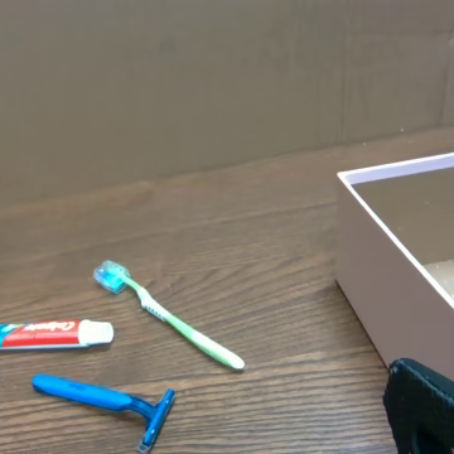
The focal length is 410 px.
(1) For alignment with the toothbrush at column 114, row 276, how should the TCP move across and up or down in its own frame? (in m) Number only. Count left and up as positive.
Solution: (0.07, -0.15)
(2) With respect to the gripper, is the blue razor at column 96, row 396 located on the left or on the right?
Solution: left
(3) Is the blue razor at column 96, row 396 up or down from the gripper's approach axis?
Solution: down
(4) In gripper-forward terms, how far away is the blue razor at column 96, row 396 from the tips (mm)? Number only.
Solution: 130
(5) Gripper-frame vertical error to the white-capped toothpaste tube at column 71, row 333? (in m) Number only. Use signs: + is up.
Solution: -0.15
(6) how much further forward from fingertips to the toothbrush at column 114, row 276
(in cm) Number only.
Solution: 27
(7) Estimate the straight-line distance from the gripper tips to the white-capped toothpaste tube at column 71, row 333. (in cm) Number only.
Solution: 27
